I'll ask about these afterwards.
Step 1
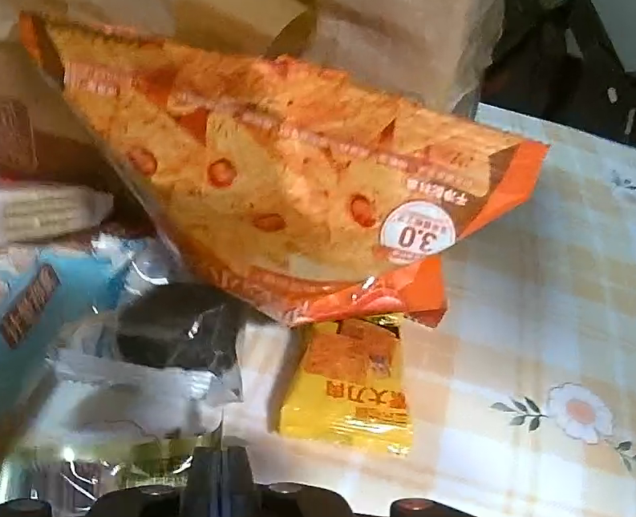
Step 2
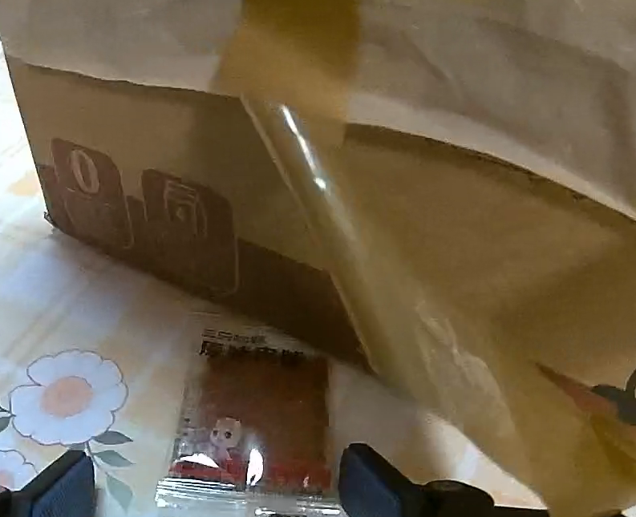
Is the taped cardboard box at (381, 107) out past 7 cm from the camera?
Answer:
yes
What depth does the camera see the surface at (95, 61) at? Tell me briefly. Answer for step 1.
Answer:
13.7 cm, roughly.
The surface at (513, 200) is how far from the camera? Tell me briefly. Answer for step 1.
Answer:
14.4 cm or so.
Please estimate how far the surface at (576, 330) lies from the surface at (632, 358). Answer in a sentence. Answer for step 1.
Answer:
I'd say 3.1 cm.
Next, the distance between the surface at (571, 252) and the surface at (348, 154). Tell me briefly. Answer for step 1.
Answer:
Straight line: 21.1 cm.
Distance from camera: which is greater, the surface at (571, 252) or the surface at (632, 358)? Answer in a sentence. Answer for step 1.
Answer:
The surface at (571, 252), it's more distant.
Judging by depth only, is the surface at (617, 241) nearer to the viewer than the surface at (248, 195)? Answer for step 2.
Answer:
yes
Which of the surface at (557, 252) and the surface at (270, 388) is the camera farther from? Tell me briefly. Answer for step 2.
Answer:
Looks like the surface at (270, 388).
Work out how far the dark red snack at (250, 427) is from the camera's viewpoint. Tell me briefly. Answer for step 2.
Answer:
Roughly 16.6 cm from the viewpoint.
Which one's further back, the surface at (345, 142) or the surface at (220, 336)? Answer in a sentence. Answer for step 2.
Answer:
That's the surface at (220, 336).
